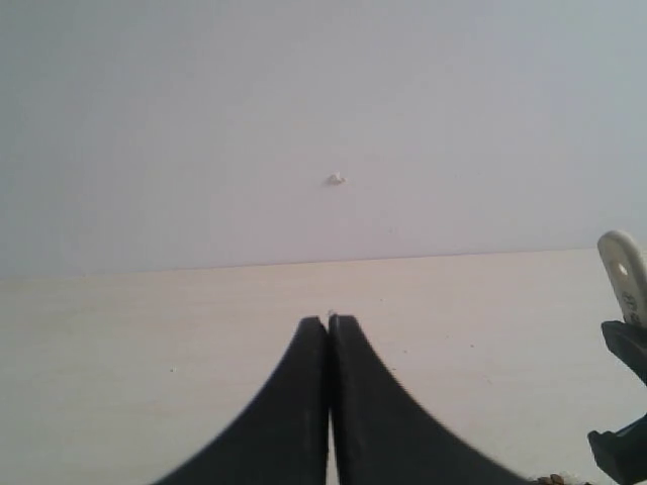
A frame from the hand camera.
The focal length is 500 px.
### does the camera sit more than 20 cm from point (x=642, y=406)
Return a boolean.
True

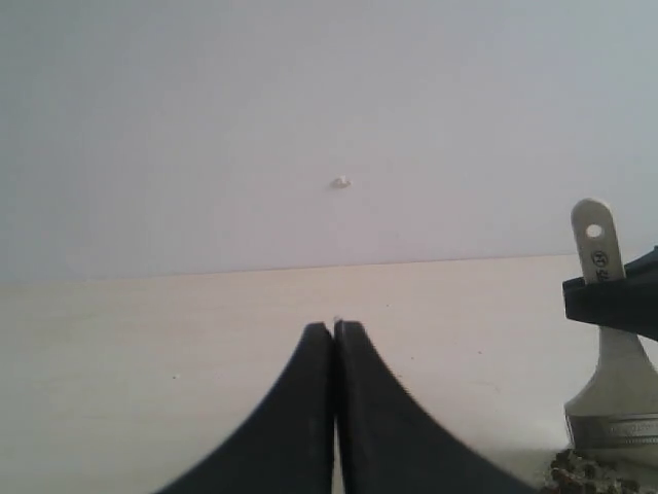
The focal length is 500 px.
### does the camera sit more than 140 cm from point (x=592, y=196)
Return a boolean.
False

